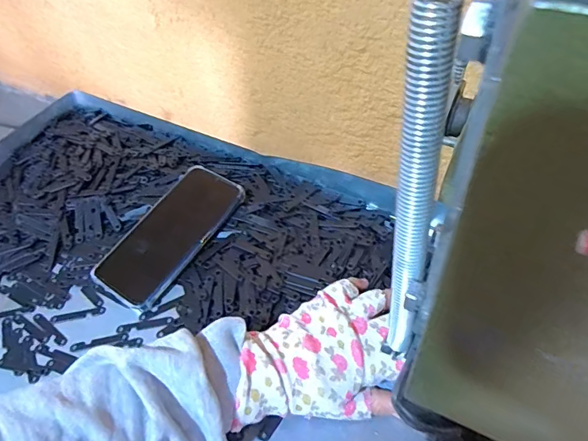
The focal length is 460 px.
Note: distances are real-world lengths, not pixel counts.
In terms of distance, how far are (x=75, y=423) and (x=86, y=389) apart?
0.023 m

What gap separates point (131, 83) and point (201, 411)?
1.696 m

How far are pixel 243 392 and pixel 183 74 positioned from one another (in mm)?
1497

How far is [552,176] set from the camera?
67mm

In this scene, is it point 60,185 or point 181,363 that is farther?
point 60,185

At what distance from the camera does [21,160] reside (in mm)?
580

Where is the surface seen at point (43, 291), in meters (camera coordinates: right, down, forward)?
(-0.254, 0.072, 0.463)

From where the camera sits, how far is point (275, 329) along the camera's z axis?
36.2 cm

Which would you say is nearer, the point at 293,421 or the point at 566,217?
the point at 566,217

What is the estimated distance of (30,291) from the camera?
46.4 centimetres

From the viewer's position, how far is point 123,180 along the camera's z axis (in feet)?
1.765

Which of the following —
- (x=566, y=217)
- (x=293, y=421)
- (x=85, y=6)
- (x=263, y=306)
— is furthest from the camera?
(x=85, y=6)

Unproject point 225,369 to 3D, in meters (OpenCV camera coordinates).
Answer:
(-0.048, 0.104, 0.319)

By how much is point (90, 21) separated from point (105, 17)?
9.5 centimetres

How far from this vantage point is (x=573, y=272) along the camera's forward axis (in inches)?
3.07

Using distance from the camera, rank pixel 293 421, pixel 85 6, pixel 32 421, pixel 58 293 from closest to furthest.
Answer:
pixel 32 421 < pixel 293 421 < pixel 58 293 < pixel 85 6

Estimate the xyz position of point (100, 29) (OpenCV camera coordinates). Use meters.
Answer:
(-0.694, -0.688, 1.639)

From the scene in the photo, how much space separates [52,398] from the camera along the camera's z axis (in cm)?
27.8

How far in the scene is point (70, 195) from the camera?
0.531 m

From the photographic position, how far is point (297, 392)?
33.0cm

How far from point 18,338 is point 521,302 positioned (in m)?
0.467

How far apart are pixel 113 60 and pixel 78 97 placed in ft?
4.062

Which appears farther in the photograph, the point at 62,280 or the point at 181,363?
the point at 62,280
